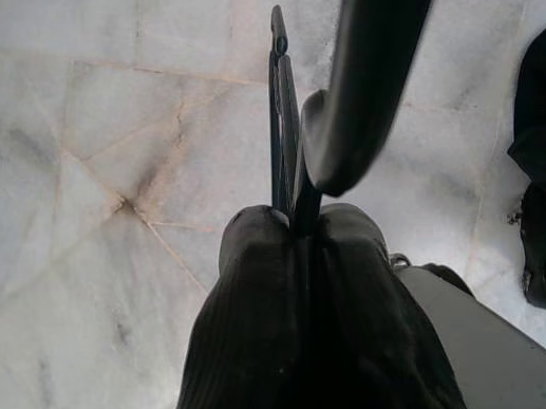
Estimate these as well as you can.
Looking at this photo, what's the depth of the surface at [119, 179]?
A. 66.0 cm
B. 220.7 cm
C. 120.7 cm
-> A.
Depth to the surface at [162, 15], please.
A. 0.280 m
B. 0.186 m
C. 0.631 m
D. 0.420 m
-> C.
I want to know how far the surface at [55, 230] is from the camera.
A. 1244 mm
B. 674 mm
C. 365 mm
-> B.
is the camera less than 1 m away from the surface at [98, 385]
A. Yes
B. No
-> A.
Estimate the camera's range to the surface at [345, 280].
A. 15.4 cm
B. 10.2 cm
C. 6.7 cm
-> C.
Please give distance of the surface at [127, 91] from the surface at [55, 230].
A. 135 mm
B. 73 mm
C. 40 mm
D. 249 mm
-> D.
